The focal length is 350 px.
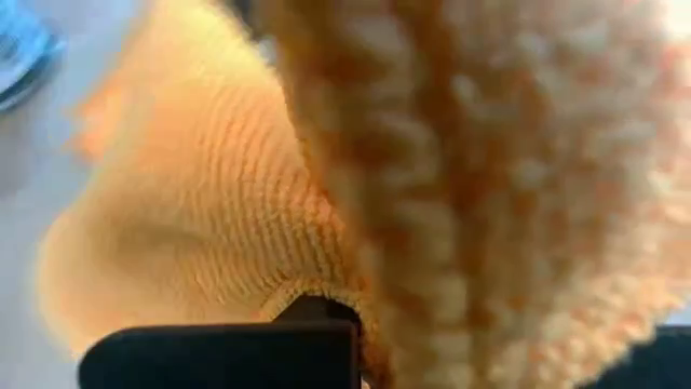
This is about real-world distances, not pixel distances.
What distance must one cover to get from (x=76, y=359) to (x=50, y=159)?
0.098 meters

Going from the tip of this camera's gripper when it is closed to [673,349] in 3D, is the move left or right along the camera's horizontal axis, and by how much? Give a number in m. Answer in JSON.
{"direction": "right", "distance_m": 0.023}

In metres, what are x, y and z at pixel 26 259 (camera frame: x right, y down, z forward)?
(-0.142, 0.029, 0.154)

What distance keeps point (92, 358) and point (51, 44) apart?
0.238 meters

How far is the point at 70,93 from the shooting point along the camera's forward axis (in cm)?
18.4

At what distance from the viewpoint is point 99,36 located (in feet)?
0.646

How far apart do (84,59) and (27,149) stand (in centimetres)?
5.7

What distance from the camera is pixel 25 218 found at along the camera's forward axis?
0.528ft

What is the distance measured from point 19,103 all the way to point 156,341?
0.226 m

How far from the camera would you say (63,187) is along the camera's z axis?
0.540 ft

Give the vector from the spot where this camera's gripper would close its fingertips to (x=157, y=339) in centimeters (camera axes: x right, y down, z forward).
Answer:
(-3.0, -0.4, -7.4)

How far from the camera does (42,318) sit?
5.66 inches

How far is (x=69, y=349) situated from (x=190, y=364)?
0.146 m

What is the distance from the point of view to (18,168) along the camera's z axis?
0.172 m

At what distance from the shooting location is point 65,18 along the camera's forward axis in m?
0.206

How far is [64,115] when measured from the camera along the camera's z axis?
18.0cm

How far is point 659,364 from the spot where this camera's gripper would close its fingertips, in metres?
0.077

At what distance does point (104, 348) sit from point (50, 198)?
0.568 feet

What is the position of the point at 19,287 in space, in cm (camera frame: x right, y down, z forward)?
(-14.1, 4.1, 15.0)

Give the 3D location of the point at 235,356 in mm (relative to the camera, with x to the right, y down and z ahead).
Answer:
(-11, 16, 35)

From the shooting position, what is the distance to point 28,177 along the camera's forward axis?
0.554ft
